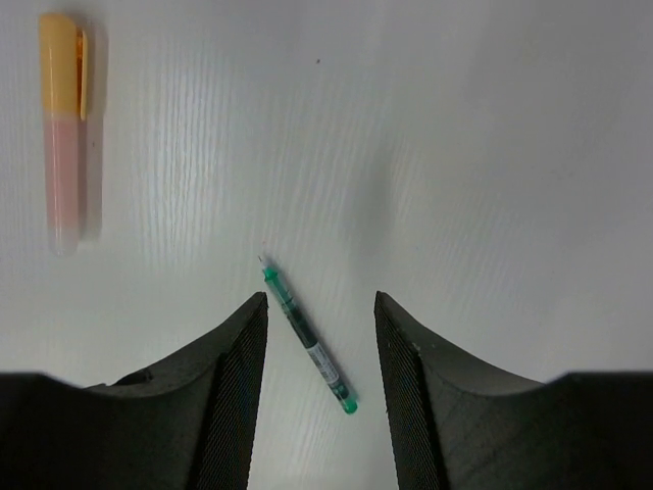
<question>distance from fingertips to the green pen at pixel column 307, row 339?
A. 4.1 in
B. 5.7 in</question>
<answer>A</answer>
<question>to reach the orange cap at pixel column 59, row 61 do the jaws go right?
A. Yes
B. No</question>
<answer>B</answer>
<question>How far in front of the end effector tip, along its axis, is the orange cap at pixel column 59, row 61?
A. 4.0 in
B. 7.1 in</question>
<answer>A</answer>
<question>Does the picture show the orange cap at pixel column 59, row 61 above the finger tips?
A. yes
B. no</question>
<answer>A</answer>
